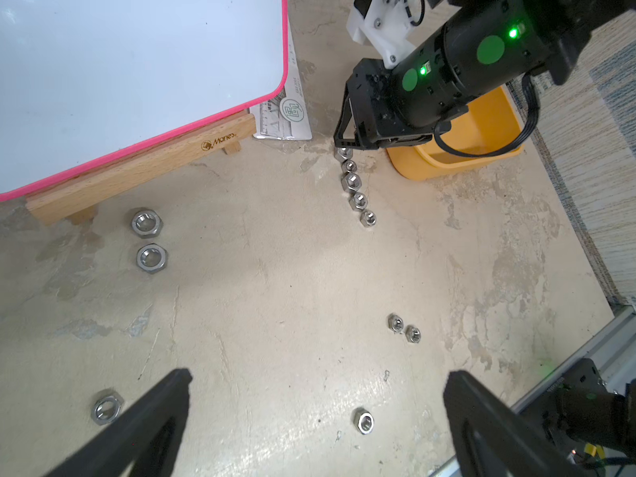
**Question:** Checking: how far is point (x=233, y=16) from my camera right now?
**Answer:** about 21.6 cm

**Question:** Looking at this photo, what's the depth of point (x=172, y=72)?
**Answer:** about 21.2 cm

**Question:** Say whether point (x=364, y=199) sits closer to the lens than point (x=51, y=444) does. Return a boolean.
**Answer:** false

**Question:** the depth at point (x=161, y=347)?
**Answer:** about 24.6 cm

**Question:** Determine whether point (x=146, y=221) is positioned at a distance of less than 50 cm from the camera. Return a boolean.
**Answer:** true

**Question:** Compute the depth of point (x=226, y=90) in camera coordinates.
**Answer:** about 24.9 cm

